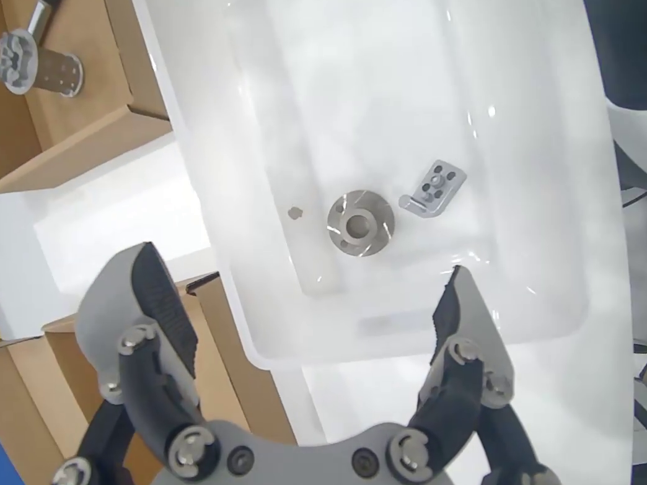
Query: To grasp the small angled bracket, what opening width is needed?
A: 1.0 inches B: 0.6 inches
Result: A
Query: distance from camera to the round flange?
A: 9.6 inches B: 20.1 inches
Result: A
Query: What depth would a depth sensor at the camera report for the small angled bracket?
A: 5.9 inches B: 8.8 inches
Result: B
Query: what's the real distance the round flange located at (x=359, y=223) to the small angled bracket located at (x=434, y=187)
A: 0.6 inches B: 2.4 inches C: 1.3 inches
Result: B
